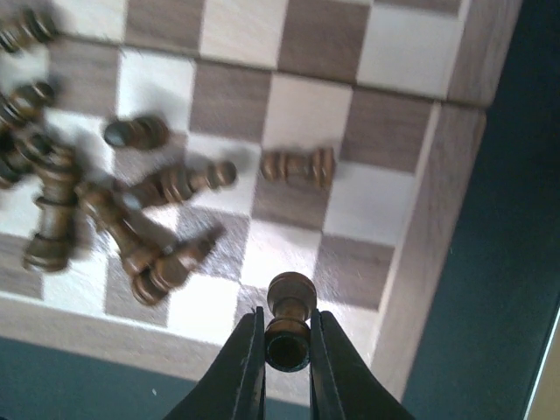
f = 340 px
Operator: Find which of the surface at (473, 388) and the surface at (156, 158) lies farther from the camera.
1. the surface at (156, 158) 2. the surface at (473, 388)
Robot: 2
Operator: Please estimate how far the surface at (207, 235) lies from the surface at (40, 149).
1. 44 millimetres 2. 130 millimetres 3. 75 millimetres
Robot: 3
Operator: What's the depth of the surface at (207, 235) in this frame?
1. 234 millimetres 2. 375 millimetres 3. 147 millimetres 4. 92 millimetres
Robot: 3
